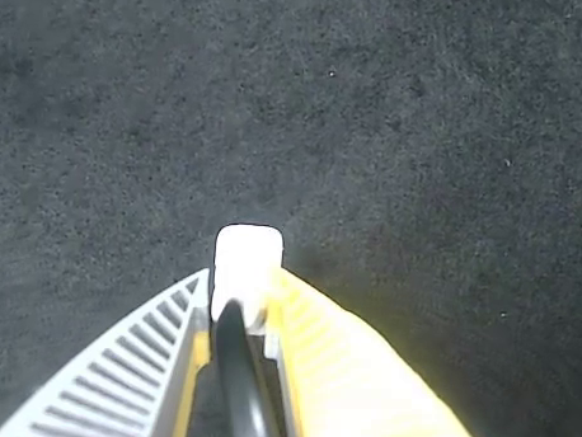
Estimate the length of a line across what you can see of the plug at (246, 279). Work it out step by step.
Real size ~ 2.0 cm
Endpoints: (244, 310), (251, 225)
Size in pixels = sqrt((251 - 244)**2 + (310 - 225)**2) = 85 px
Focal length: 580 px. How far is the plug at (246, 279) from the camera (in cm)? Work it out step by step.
Depth = focal length * real size / size in pixels = 580 * 2.0 / 85 = 13.6 cm
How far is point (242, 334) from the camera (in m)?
0.12
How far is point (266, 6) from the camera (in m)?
0.19
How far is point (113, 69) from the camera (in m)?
0.18
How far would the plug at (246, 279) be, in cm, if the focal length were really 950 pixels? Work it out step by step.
Depth = focal length * real size / size in pixels = 950 * 2.0 / 85 = 22.4 cm
